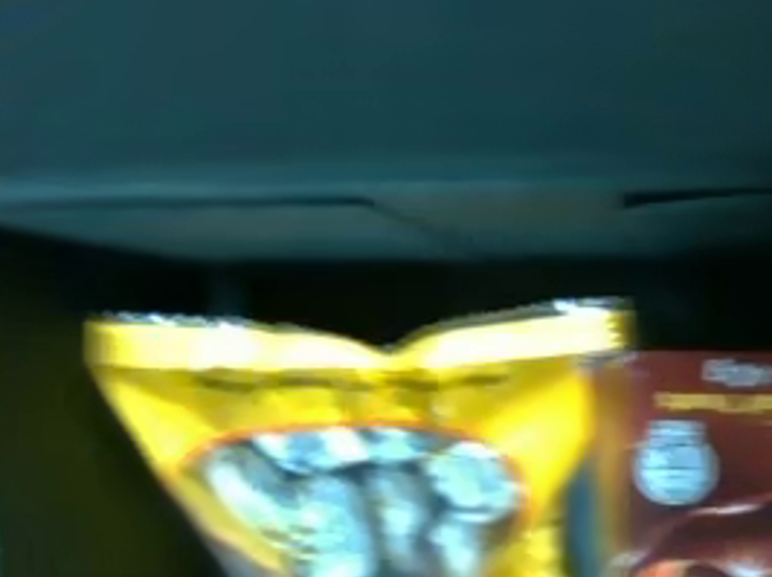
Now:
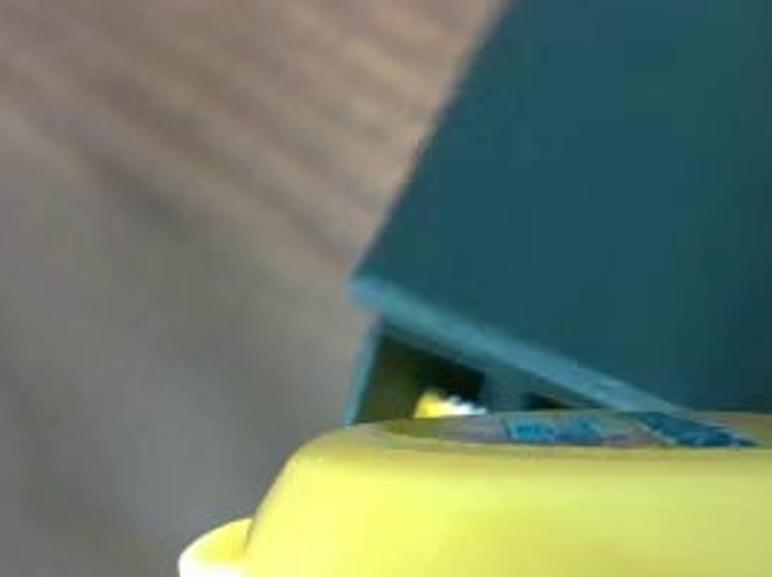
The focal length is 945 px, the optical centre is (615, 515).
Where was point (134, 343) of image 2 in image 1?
out of view
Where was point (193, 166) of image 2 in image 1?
out of view
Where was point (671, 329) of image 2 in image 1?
[216, 110]
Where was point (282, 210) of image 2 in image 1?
hidden
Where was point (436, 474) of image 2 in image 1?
moved
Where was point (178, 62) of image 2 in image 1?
out of view
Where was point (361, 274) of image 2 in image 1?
out of view
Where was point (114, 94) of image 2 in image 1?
out of view
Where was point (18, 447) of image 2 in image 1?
out of view
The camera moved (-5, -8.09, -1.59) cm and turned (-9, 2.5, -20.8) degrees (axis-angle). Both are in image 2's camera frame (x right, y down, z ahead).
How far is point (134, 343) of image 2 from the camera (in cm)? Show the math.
In image 1: out of view, so can't triangulate
Depth by eye ≈ 25.5 cm
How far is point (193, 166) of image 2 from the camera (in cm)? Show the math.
In image 1: out of view, so can't triangulate
Depth by eye ≈ 24.1 cm
